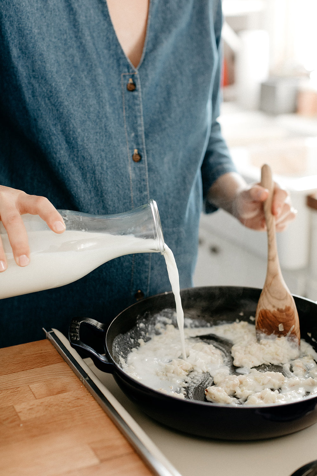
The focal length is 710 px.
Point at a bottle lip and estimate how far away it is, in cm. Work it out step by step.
Pixel: (158, 226)
Endpoints: (152, 198), (163, 254)
Size in pixels = √((163 - 152)² + (254 - 198)²) = 57 px
Physical size ≈ 7.3 cm
Distance from the camera = focal length · physical size / size in pixels = 710 · 7.3 / 57 = 90.9 cm
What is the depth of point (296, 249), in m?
1.68
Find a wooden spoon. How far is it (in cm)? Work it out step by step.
Pixel: (275, 285)
Endpoints: (265, 164), (279, 335)
Size in pixels = √((279 - 265)² + (335 - 164)²) = 172 px
Physical size ≈ 25.6 cm
Distance from the camera = focal length · physical size / size in pixels = 710 · 25.6 / 172 = 105.7 cm
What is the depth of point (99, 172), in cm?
109.9
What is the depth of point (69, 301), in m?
1.15
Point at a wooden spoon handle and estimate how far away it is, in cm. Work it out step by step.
Pixel: (270, 221)
Endpoints: (265, 163), (274, 272)
Size in pixels = √((274 - 265)² + (272 - 163)²) = 109 px
Physical size ≈ 17.2 cm
Distance from the camera = focal length · physical size / size in pixels = 710 · 17.2 / 109 = 112.0 cm
